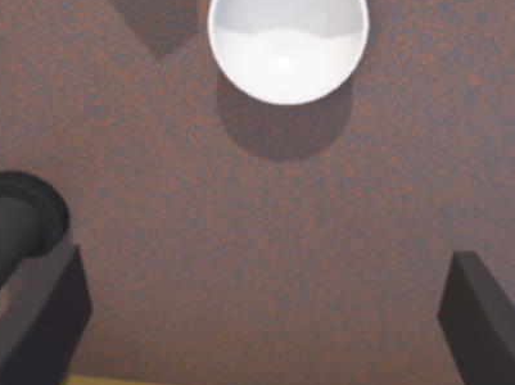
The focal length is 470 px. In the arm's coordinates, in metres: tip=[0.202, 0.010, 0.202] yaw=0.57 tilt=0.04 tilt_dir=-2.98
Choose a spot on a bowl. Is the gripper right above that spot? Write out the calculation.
Bowl: at (288, 23)
Going straight down, the gripper lands at: (284, 28)
Error right in the image ≈ 0.003 m
Error up in the image ≈ 0.003 m
Image right, in the arm's axes = (cos(yaw), sin(yaw)) = (cos(0.57), sin(0.57)) = (0.842, 0.540)
Image up, in the arm's axes = (-sin(yaw), cos(yaw)) = (-0.540, 0.842)
Move = error right × image right + error up × image up = 0.003 × (0.842, 0.540) + 0.003 × (-0.540, 0.842) = (0.001, 0.004) m
Target = tip + move = (0.202, 0.010) + (0.001, 0.004) = (0.203, 0.014) m
Distance to move = √(0.001² + 0.004²) = 0.004 m
Lined up (within 0.02 m)? 0.004 < 0.02, so yes
